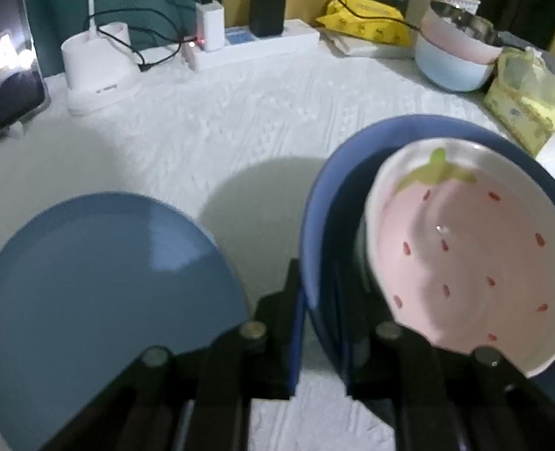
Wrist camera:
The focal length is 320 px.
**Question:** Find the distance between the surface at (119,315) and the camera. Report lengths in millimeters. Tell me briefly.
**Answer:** 189 millimeters from the camera.

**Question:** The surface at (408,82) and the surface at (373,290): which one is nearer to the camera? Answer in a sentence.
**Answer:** That would be the surface at (373,290).

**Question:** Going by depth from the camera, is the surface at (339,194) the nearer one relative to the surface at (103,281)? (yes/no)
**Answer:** Yes

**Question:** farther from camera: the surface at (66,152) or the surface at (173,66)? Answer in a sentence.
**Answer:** It would be the surface at (173,66).

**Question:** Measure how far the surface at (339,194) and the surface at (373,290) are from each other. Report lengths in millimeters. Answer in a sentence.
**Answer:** It comes to 55 millimeters.

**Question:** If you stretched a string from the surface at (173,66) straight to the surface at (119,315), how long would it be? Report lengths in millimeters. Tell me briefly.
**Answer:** Somewhere around 327 millimeters.

